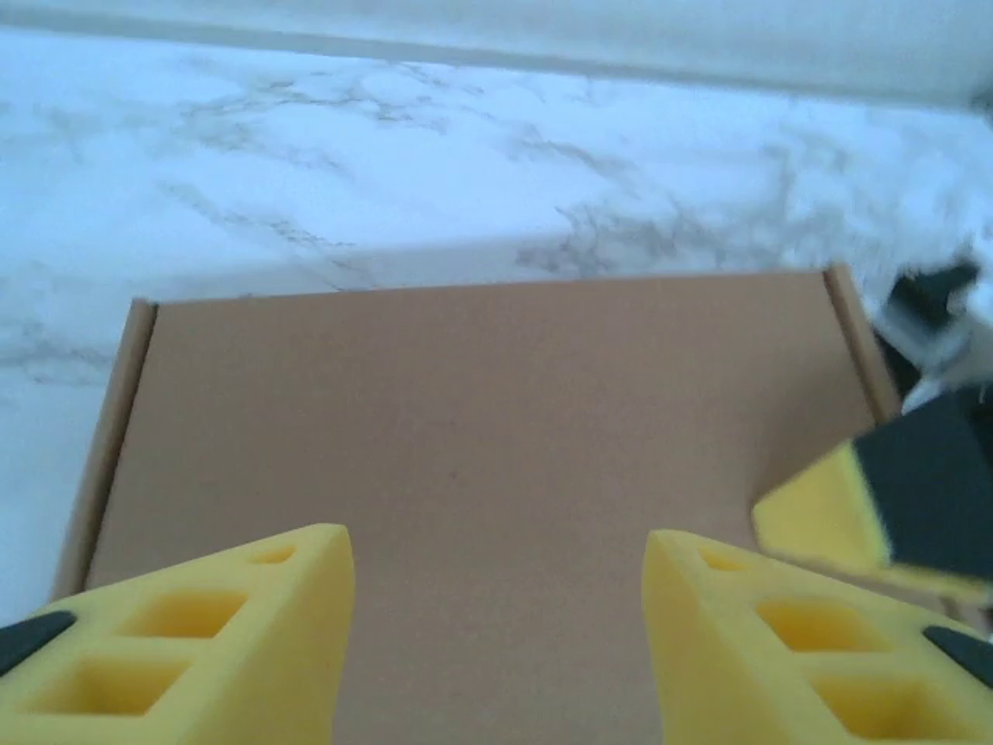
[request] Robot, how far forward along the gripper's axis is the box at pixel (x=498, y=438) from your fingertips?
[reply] To be level with the box at pixel (x=498, y=438), the gripper must still advance 10.4 cm.
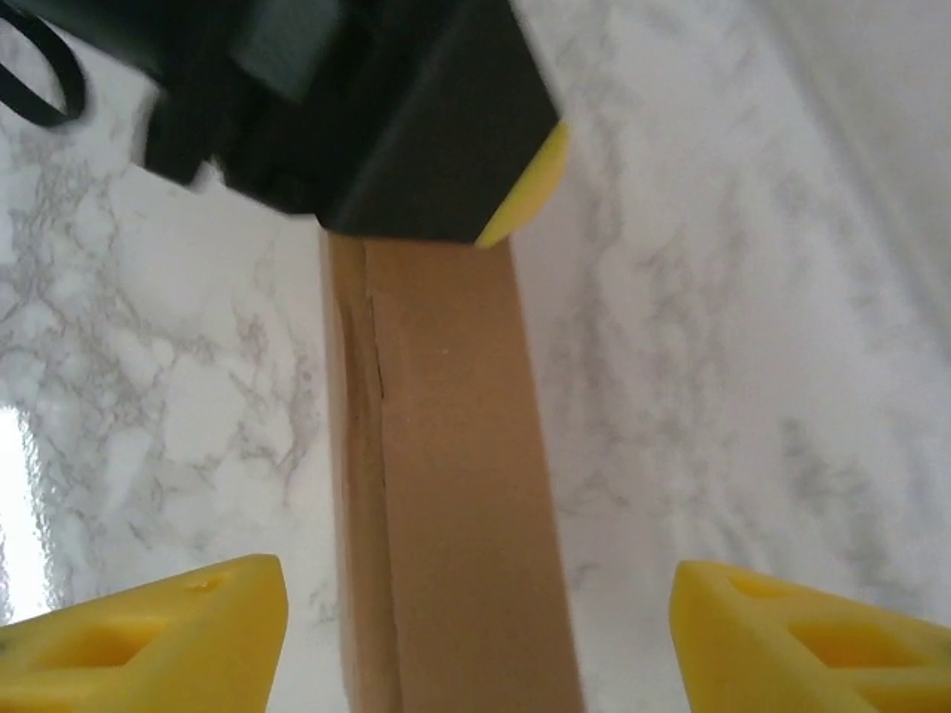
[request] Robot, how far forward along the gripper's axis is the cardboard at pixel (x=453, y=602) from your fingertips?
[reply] To be level with the cardboard at pixel (x=453, y=602), the gripper must still advance 4.8 cm.
